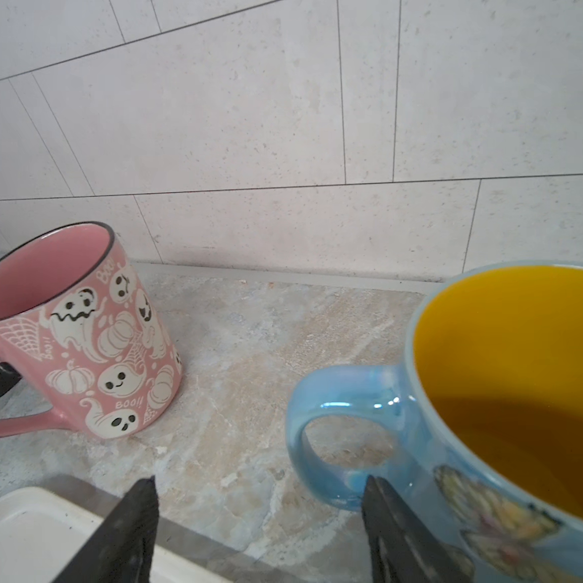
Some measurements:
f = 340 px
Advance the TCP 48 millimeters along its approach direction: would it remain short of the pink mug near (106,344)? Yep
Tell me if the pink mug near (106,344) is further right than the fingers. Nope
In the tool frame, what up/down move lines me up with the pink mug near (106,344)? Down 21 millimeters
